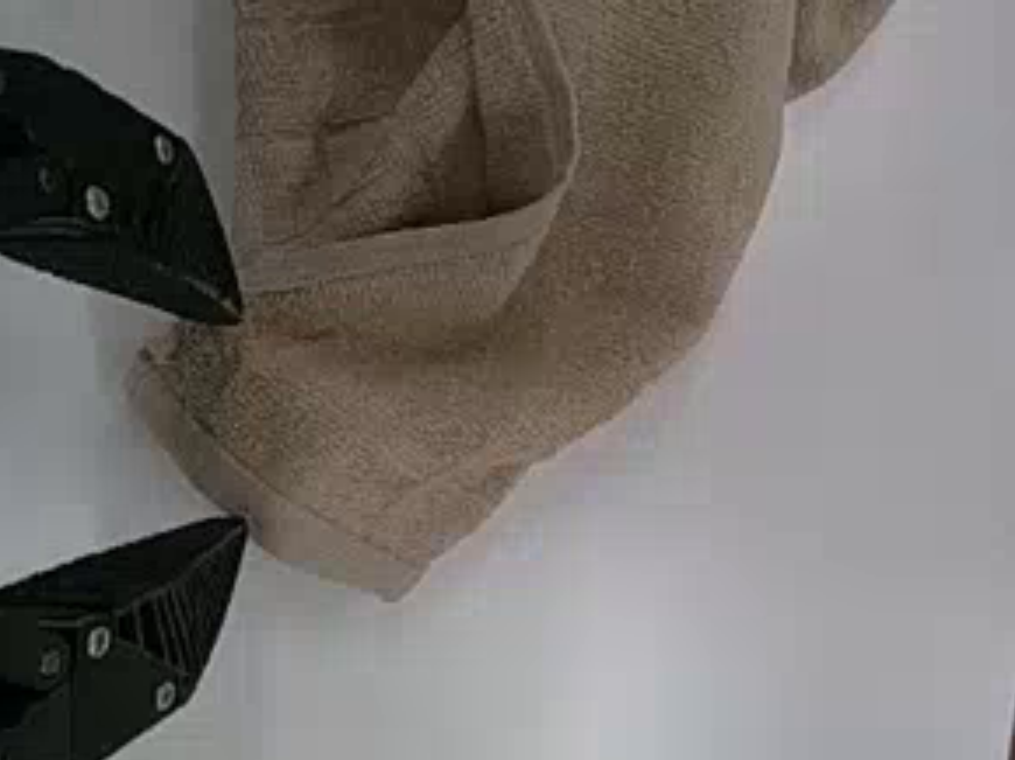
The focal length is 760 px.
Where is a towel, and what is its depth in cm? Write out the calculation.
Position in the image: (509, 152)
Opposite edges: (239, 88), (695, 342)
Size in pixels = √((695 - 239)² + (342 - 88)²) = 522 px
Actual size ≈ 15.0 cm
Depth = focal length · actual size / size in pixels = 760 · 15.0 / 522 = 21.8 cm
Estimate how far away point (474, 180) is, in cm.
21.2
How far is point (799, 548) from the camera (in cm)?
32.3
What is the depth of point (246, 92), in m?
0.206
